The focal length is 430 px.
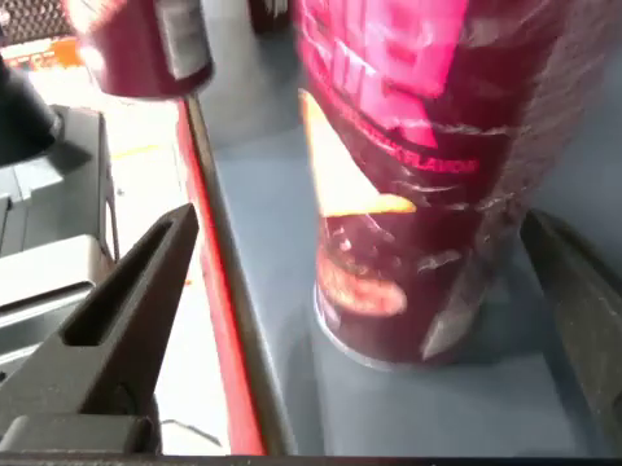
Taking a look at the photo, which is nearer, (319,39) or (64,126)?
(319,39)

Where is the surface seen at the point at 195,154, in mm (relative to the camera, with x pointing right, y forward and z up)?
(-73, 270, 49)

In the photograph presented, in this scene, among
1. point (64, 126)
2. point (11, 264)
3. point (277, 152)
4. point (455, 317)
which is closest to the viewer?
point (455, 317)

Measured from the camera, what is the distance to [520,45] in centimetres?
6.9

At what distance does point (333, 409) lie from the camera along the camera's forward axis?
165mm

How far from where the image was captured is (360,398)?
0.167 meters

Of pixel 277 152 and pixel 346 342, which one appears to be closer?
pixel 346 342

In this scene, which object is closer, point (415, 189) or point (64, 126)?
point (415, 189)

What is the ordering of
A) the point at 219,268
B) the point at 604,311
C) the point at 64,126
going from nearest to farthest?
the point at 604,311 → the point at 219,268 → the point at 64,126

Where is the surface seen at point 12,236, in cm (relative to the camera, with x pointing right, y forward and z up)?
(-26.2, 38.2, -0.3)

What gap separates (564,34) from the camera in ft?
0.226

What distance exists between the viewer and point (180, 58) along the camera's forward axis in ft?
0.726

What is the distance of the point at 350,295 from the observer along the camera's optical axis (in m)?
0.146

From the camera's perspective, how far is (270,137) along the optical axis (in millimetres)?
286

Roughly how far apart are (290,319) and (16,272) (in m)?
0.283

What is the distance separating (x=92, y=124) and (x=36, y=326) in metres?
0.224

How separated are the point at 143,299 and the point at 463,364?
135 mm

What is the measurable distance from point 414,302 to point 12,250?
0.375 m

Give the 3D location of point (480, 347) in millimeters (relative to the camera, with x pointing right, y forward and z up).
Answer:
(72, 176, -49)

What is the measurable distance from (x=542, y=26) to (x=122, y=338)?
0.091m

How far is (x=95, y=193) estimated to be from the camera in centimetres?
40.9

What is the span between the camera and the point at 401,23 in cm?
7.2

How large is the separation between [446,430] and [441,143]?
0.120m
